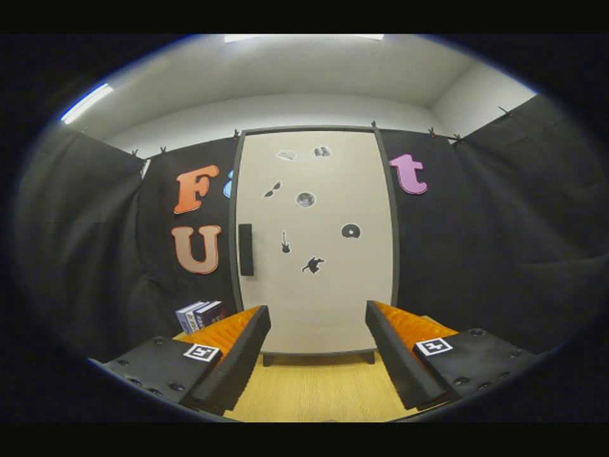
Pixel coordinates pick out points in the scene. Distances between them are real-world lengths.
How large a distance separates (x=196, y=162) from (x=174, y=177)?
182 millimetres

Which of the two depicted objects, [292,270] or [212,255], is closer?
[292,270]

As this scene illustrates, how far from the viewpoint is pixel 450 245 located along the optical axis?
98.5 centimetres

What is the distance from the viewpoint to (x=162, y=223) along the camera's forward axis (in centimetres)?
109.1

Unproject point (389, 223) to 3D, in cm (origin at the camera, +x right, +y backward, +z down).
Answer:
(21.7, -50.0, -1.6)

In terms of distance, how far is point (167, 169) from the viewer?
112.0 cm

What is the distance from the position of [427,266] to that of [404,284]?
17.8 centimetres

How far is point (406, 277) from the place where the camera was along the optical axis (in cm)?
100.8

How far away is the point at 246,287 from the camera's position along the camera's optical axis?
507 mm

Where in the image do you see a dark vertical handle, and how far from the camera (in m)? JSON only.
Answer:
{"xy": [246, 249], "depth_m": 0.504}

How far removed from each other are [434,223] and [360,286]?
814mm

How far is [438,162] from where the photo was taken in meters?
1.036

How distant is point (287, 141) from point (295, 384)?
81.1 centimetres

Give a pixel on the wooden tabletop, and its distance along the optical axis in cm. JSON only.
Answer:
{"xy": [316, 387], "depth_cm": 42.6}

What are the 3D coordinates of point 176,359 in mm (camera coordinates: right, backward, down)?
(-56, -59, 63)

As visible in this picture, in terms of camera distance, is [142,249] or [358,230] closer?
[358,230]

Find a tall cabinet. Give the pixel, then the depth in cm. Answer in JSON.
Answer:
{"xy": [316, 241], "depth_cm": 50.9}

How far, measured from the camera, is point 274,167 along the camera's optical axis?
534mm

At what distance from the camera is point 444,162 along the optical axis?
3.394ft
